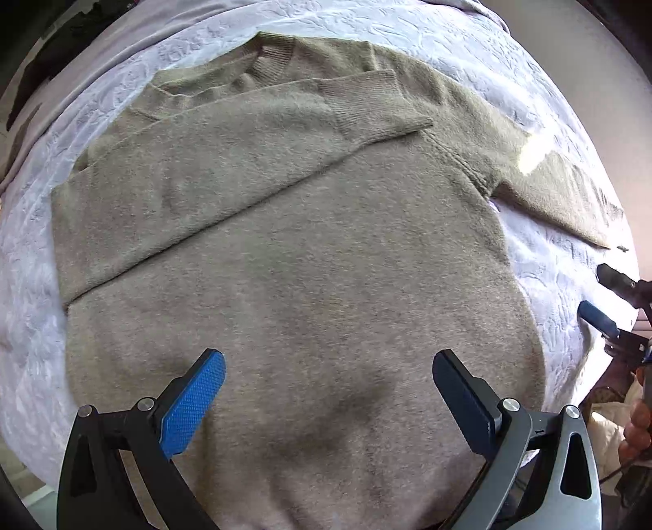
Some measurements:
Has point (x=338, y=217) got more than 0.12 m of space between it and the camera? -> Yes.
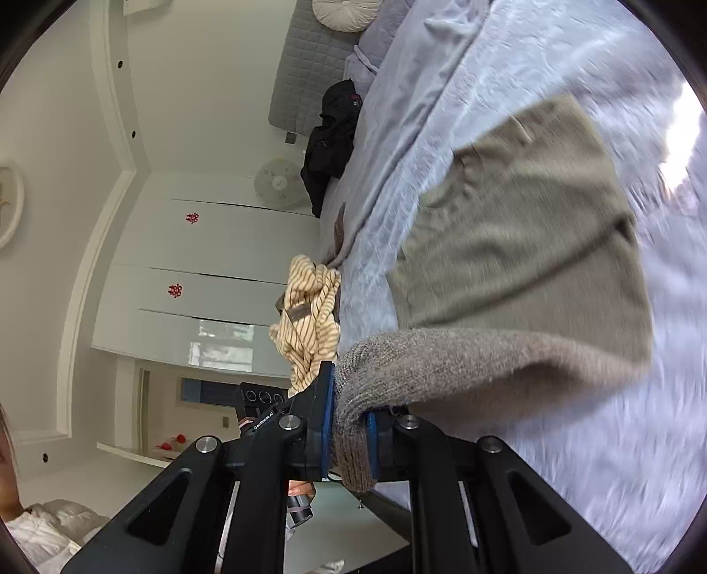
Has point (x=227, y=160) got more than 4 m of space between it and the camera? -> No.
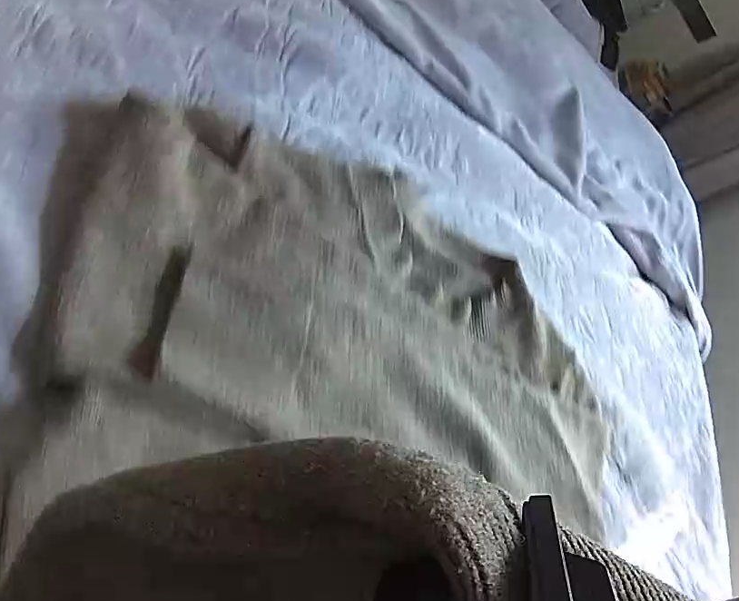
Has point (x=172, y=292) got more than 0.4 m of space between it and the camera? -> No.
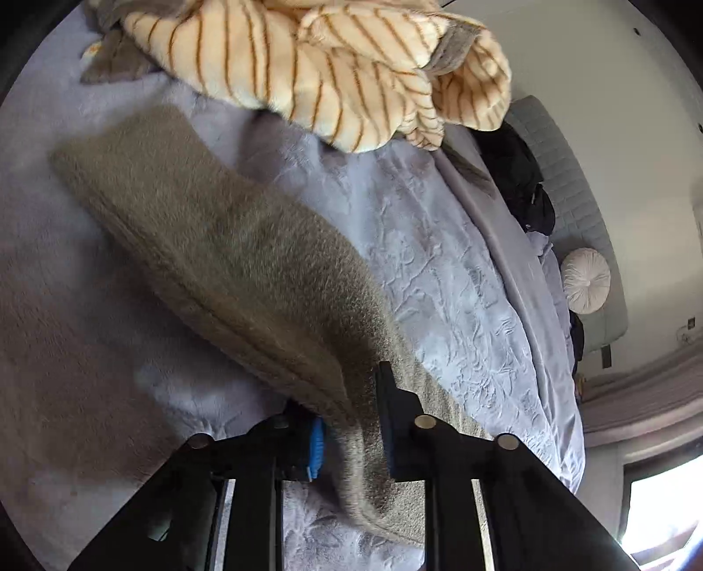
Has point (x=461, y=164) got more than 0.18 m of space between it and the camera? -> Yes.
